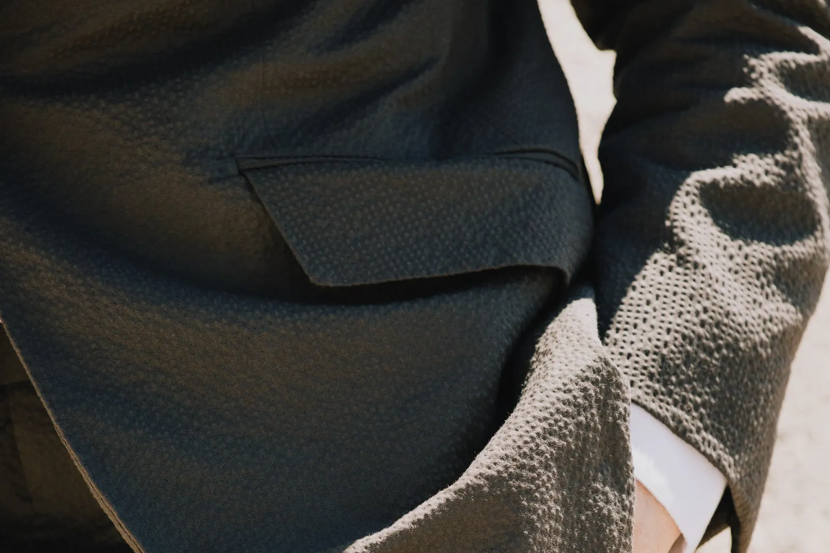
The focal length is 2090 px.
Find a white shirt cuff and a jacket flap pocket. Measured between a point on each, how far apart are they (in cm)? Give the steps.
White shirt cuff: pixel (674, 481), depth ≈ 91.7 cm
Jacket flap pocket: pixel (425, 214), depth ≈ 89.0 cm
Gap across the image ≈ 15.8 cm
Depth gap = 91.7 - 89.0 = 2.7 cm
Straight-line distance = √(gap across the image² + depth gap²) = √(15.8² + 2.7²) = 16.0 cm
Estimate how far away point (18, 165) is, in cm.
84.2
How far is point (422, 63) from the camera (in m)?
0.925
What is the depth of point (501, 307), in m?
0.897
